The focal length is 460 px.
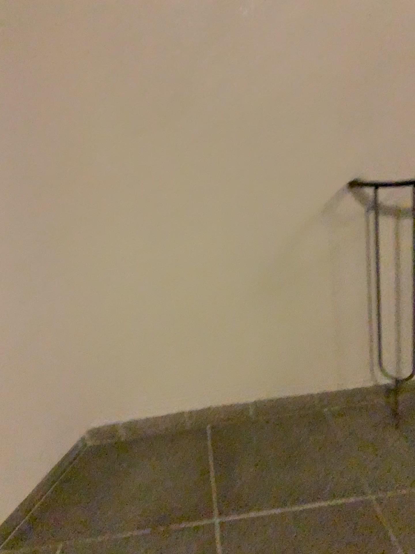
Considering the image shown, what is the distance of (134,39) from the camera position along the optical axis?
1706 mm

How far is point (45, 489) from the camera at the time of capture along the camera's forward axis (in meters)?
1.83

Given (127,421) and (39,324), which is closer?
(39,324)

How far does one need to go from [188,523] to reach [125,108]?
1.53 m

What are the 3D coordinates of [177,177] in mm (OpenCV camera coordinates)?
(-118, -378, 1862)

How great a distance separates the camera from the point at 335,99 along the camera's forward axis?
5.91 feet

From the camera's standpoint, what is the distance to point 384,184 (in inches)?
74.9

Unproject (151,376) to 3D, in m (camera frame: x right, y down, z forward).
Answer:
(-0.25, 0.49, 2.12)

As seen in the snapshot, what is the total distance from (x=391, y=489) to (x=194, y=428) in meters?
0.85

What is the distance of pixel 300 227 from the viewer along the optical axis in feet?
6.37

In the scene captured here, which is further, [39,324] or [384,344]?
[384,344]

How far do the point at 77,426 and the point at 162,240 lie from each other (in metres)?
0.92

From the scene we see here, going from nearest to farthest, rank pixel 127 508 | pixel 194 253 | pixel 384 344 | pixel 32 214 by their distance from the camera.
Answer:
pixel 127 508 < pixel 32 214 < pixel 194 253 < pixel 384 344

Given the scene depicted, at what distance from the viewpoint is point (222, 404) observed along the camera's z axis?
2172 millimetres

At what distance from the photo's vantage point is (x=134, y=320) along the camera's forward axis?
80.0 inches

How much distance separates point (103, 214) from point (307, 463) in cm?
128

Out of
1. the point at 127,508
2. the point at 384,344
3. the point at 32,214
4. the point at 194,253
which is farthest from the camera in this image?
the point at 384,344

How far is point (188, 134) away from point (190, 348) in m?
0.93

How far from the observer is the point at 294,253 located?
1.97 meters

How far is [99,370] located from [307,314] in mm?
971

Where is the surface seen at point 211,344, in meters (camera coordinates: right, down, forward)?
(0.02, 0.33, 2.08)

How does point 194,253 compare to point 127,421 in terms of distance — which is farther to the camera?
point 127,421

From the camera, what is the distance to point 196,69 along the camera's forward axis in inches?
68.8
